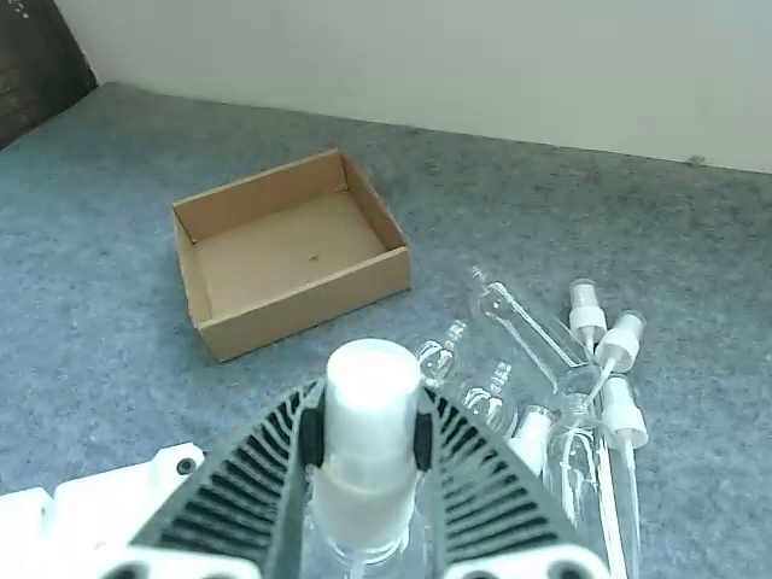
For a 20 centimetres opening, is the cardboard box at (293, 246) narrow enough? yes
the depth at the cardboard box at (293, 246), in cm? approximately 44.9 centimetres
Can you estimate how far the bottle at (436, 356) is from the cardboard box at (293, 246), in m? approximately 0.163 metres
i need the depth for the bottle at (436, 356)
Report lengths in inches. approximately 14.3 inches
